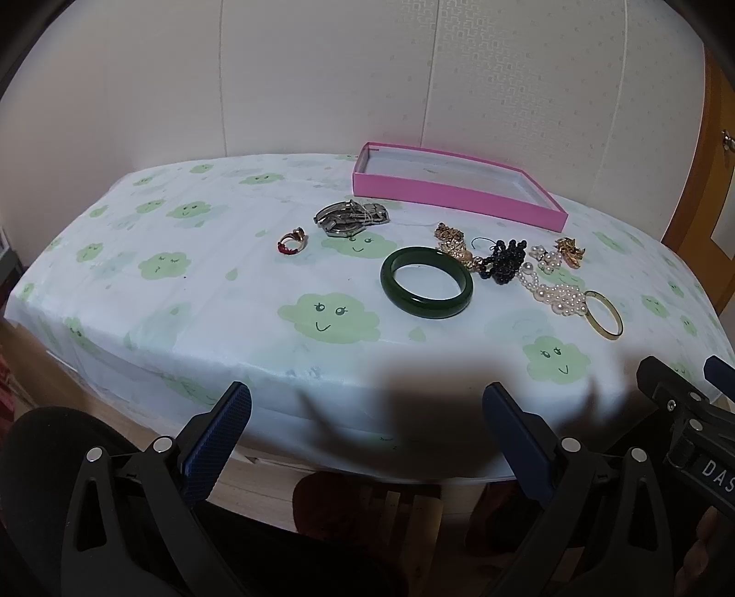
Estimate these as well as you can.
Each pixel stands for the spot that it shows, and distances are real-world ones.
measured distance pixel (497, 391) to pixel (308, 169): 41 cm
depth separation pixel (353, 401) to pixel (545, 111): 19 cm
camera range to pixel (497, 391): 10 cm
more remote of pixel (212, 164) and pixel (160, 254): Pixel (212, 164)
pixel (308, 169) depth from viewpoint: 39 cm
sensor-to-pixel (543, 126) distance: 37 cm
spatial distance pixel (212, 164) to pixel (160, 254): 31 cm
